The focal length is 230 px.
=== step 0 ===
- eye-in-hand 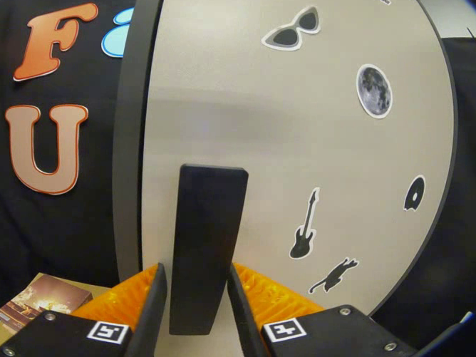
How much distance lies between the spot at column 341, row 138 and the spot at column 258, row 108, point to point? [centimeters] 6 cm
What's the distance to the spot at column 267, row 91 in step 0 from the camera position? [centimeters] Estimated at 13 cm.
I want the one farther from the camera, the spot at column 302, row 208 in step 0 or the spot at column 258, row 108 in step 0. The farther one is the spot at column 302, row 208 in step 0.
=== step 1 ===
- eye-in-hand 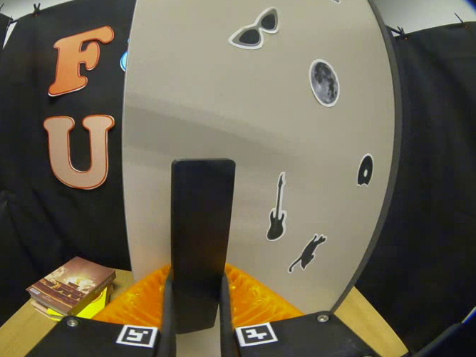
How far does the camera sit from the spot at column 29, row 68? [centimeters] 52 cm.
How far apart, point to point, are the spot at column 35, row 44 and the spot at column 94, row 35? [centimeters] approx 29 cm
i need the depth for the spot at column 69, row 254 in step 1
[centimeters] 67 cm or so.
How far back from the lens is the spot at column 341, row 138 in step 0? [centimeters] Maybe 15 cm.
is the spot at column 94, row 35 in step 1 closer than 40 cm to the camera Nope
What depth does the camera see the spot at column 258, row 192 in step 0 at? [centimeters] Approximately 14 cm.
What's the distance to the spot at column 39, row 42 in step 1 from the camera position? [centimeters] The depth is 51 cm.
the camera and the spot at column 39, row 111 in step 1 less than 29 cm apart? Nope
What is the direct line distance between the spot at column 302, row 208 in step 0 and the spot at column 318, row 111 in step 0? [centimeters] Estimated: 7 cm.
